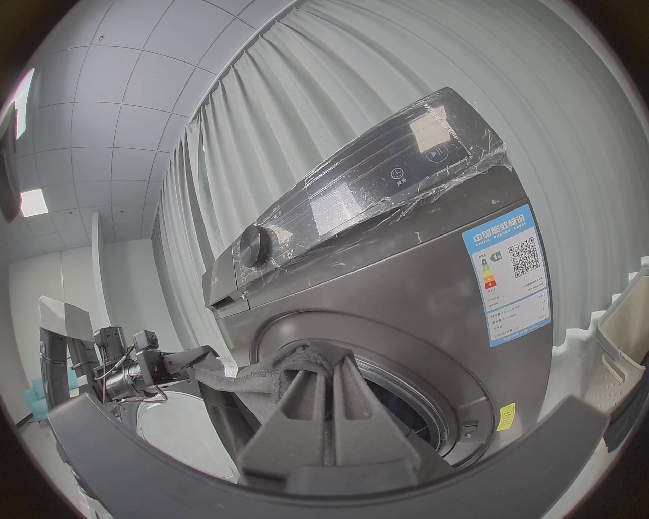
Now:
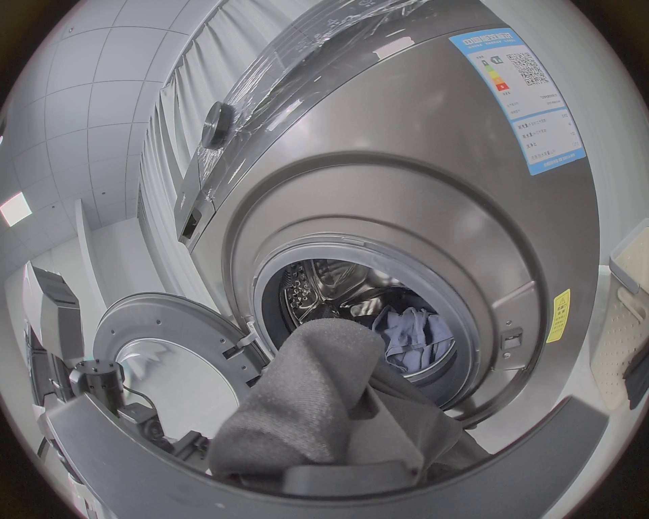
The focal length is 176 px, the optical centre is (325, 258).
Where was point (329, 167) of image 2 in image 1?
[348, 316]
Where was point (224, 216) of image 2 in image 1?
[258, 315]
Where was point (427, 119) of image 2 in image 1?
[420, 306]
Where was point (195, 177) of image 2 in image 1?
[231, 273]
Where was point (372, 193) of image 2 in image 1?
[376, 339]
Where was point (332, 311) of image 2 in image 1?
hidden
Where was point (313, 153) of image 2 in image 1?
[336, 307]
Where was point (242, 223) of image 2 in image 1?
[274, 324]
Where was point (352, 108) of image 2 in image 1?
[368, 286]
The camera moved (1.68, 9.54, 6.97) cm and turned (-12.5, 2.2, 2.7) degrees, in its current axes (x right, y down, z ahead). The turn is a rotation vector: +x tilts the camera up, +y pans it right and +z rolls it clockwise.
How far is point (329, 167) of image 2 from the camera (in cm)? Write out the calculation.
Match in image 1: (348, 316)
Lens distortion: too large to triangulate
Depth by eye ~ 13.2 cm
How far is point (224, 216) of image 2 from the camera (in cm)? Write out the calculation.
Match in image 1: (258, 315)
Lens distortion: too large to triangulate
Depth by eye ~ 21.2 cm
